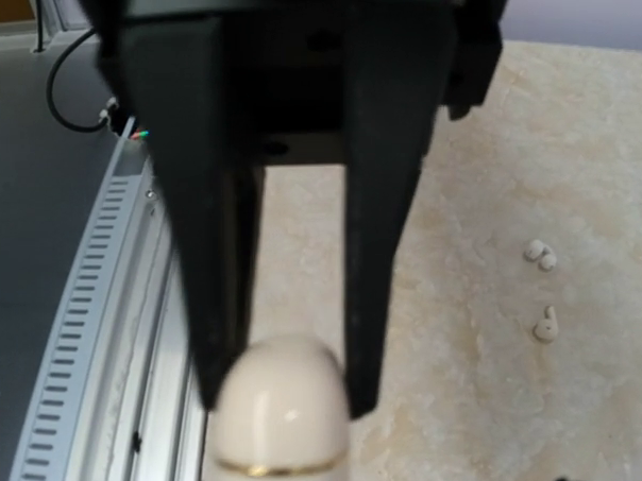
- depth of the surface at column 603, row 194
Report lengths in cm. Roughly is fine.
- Its depth is about 48 centimetres.
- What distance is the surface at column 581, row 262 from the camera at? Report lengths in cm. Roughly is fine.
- Estimated at 43 centimetres.
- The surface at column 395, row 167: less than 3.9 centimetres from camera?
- no
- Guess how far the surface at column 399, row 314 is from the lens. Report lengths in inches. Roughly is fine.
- Close to 16 inches.
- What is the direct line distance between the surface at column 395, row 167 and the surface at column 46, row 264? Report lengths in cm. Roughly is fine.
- approx 41 centimetres
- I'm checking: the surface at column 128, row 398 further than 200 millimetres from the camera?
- yes
